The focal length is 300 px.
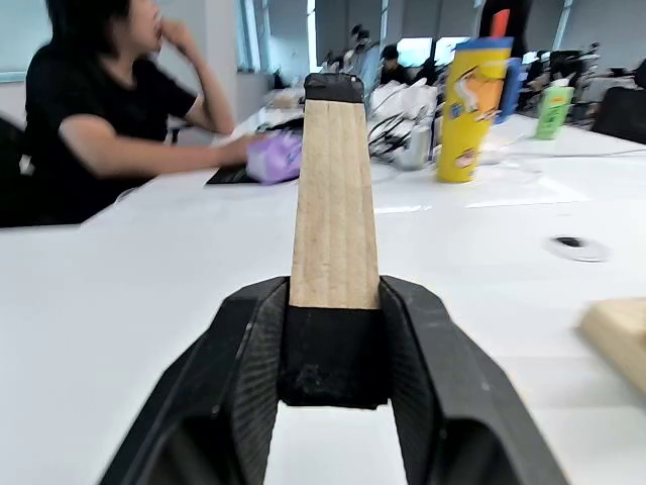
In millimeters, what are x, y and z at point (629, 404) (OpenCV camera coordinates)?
(178, 83, 178)

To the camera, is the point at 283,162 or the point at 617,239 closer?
the point at 617,239

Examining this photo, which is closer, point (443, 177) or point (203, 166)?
point (443, 177)

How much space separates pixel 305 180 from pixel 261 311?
6.4 centimetres

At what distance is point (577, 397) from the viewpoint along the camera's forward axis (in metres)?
0.185

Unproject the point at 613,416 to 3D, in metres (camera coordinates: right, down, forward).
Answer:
(0.162, 0.087, 0.172)

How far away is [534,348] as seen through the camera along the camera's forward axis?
219mm

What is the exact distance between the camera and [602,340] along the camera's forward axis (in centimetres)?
20.9

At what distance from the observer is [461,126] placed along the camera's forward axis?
1.684 ft

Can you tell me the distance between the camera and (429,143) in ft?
1.948

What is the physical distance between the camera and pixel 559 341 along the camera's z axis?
223 mm

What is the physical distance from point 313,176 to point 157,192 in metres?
0.572

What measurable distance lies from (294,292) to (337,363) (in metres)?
0.024

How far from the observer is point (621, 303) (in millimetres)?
217

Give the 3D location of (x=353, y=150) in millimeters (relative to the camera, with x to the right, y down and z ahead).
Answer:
(10, -49, 130)

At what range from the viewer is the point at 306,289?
0.297 ft

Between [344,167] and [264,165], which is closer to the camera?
[344,167]

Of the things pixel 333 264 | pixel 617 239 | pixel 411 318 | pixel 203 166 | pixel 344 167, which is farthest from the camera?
pixel 203 166

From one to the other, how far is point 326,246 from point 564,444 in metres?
0.174

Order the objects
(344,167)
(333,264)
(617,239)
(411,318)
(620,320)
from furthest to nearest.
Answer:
(617,239), (620,320), (344,167), (333,264), (411,318)

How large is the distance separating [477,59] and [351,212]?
50.1 cm

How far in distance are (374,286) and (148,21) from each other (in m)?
1.048

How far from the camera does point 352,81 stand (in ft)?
0.523
